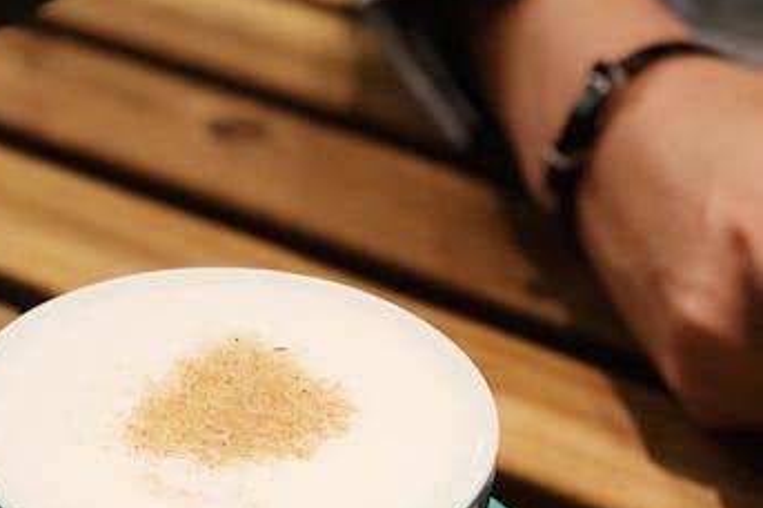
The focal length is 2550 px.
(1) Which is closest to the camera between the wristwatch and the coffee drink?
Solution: the coffee drink
